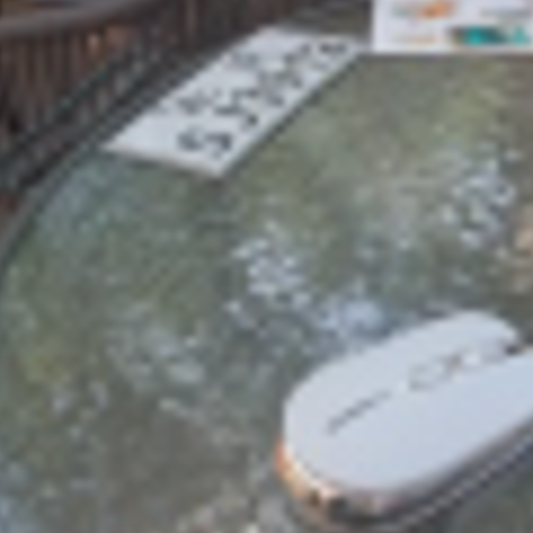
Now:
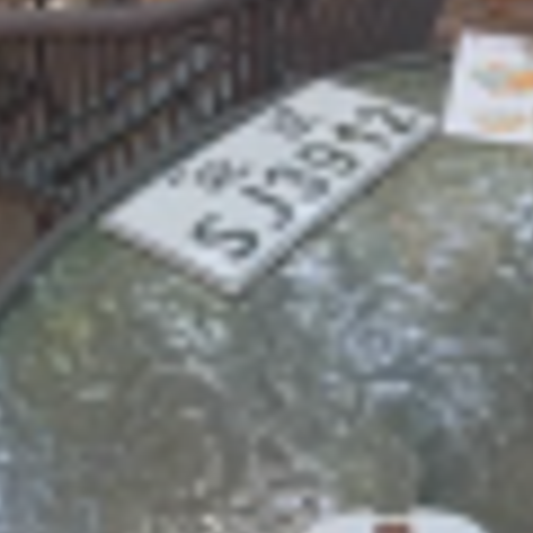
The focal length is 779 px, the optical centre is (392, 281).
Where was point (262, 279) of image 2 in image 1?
[239, 168]
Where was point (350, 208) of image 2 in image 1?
[302, 113]
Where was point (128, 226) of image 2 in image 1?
[125, 149]
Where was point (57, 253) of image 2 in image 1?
[70, 176]
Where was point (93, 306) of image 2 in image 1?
[107, 204]
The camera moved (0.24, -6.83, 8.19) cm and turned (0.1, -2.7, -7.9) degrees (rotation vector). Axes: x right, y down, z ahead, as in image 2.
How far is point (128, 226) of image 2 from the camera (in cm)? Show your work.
Match in image 1: (125, 149)
Lens distortion: too large to triangulate
Depth ≈ 35.1 cm
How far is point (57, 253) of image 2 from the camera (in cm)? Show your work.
Match in image 1: (70, 176)
Lens distortion: too large to triangulate
Depth ≈ 33.7 cm
